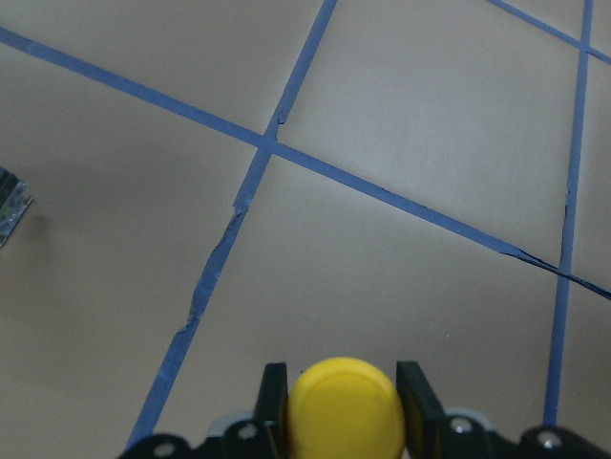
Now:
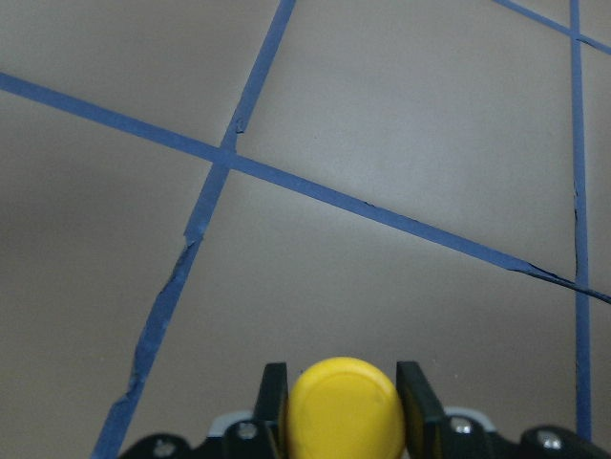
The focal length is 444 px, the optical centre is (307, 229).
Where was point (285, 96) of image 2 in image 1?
[320, 93]
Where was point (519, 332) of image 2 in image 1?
[505, 305]
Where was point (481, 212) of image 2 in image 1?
[481, 203]
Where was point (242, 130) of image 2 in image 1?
[283, 121]
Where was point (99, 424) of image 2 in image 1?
[165, 346]
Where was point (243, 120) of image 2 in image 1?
[284, 113]
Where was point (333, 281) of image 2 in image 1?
[351, 251]
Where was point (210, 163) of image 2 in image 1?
[256, 148]
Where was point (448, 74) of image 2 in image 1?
[463, 79]
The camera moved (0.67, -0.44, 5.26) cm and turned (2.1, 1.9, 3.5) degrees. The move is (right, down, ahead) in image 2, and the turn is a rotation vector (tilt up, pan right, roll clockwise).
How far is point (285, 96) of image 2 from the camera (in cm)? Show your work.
In image 1: (320, 93)
Lens distortion: small
Corrected for the turn = (320, 93) rotated by (-2.1, -1.9, -3.5) degrees = (297, 111)
Disparity in y = 111 - 96 = 15 px
Pixels from centre = 111 - 229 = -118 px
Depth = (focal length * move down - pixels from centre * move ahead) / disparity = (444 * (-0.44) - (-118) * 5.26) / 15 = (-195.36 - (-620.68)) / 15 = 425.32 / 15 = 28.4 cm
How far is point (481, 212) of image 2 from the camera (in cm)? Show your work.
In image 1: (481, 203)
Lens distortion: small
Corrected for the turn = (481, 203) rotated by (-2.1, -1.9, -3.5) degrees = (463, 210)
Disparity in x = 463 - 481 = -18 px
Pixels from centre = 463 - 307 = 156 px
Depth = (focal length * move right - pixels from centre * move ahead) / disparity = (444 * 0.67 - 156 * 5.26) / (-18) = (297.48 - 820.56) / (-18) = -523.08 / (-18) = 29.1 cm
